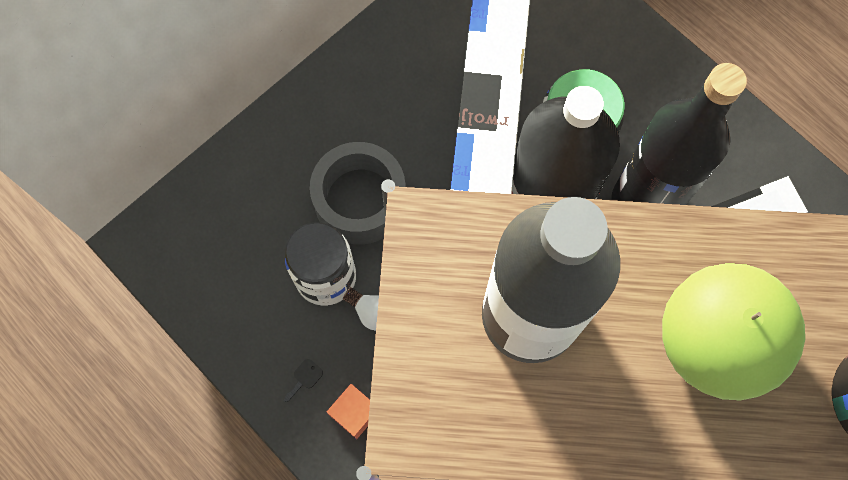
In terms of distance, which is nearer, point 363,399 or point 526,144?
point 526,144

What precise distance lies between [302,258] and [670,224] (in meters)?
0.412

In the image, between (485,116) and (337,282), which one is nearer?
(485,116)

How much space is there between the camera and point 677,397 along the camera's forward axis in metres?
0.599

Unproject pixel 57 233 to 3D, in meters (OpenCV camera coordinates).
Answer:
(-0.751, -0.013, 1.896)

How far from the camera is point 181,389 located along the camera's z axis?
1.802m

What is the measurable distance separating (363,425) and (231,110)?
513 mm

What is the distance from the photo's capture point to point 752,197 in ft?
3.313

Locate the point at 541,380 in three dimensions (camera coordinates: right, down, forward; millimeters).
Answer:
(77, 92, 603)

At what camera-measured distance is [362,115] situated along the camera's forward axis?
3.542 feet

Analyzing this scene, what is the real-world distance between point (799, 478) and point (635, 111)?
1.905ft

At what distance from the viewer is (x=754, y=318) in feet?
1.745

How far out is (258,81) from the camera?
1.240 meters

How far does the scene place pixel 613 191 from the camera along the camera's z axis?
1.041m

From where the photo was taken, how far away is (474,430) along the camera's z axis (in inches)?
23.35

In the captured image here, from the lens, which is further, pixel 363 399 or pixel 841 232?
pixel 363 399

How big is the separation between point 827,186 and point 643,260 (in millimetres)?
534
